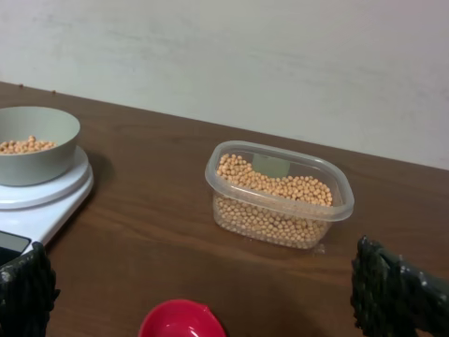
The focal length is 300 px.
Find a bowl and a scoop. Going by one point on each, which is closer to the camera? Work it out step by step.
Bowl: at (6, 124), depth ≈ 35.8 cm
Scoop: at (180, 318), depth ≈ 22.9 cm
Depths: 22.9 < 35.8
Closer: scoop
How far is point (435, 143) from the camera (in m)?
0.58
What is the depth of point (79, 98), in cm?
63.5
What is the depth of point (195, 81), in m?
0.59
